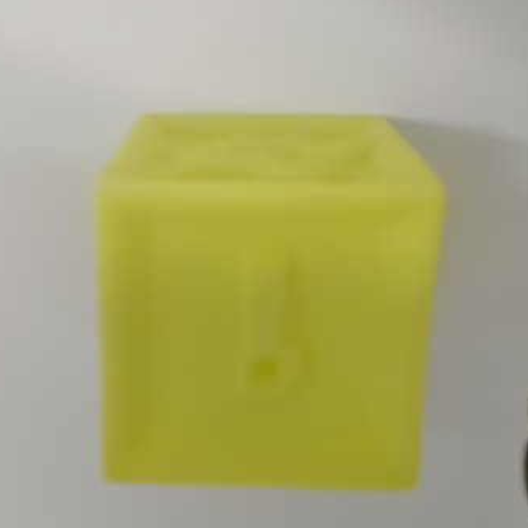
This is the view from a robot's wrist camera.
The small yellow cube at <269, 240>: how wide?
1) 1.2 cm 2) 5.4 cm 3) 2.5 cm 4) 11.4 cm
2) 5.4 cm
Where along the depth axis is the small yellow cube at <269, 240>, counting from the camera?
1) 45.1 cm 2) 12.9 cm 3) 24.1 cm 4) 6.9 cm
2) 12.9 cm
